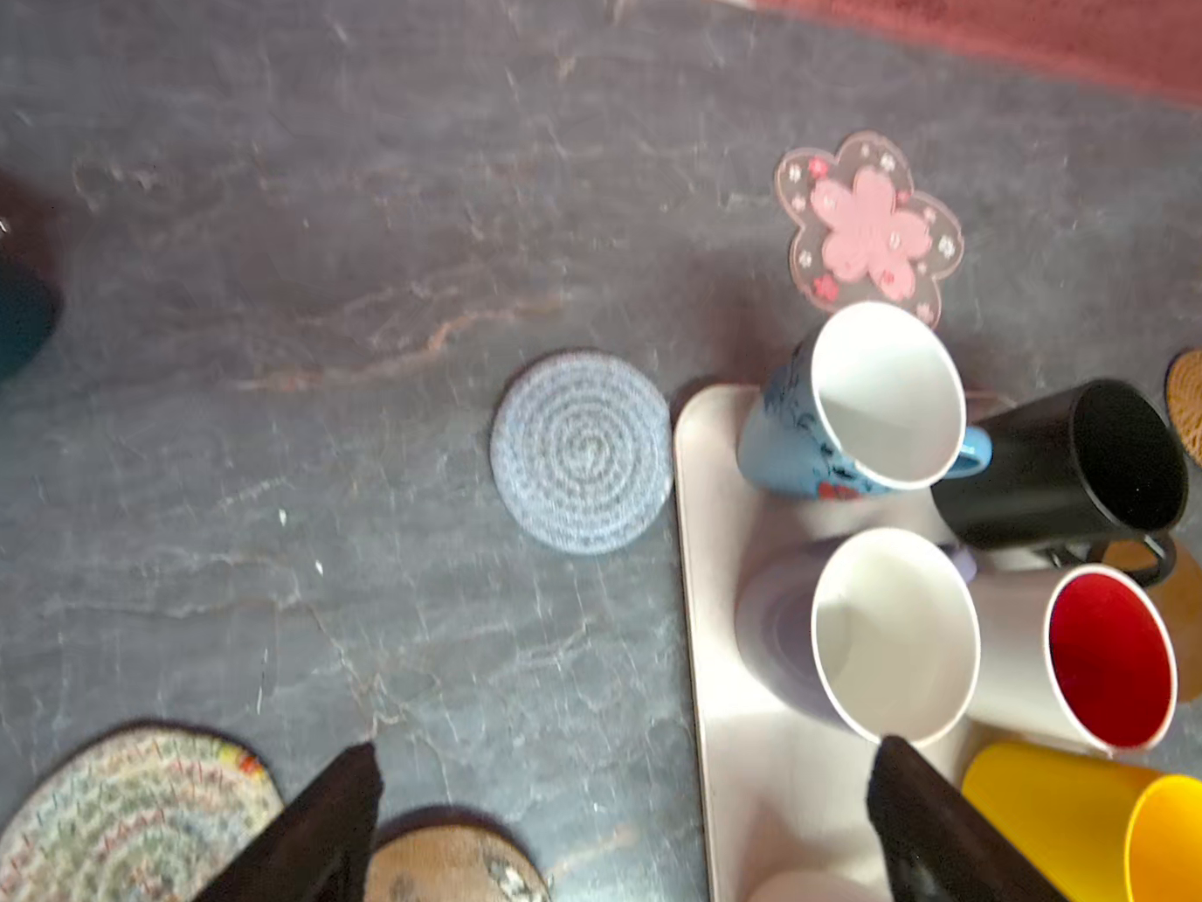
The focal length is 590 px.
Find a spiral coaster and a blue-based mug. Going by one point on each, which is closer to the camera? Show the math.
Spiral coaster: at (581, 434), depth ~ 33.3 cm
Blue-based mug: at (901, 409), depth ~ 29.9 cm
Compare the depths: 29.9 < 33.3
Closer to the camera: blue-based mug
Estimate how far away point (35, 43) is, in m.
0.31
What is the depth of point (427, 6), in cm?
37.6
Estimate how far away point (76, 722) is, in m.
0.25
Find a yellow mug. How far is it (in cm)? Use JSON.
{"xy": [1111, 861], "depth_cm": 25.1}
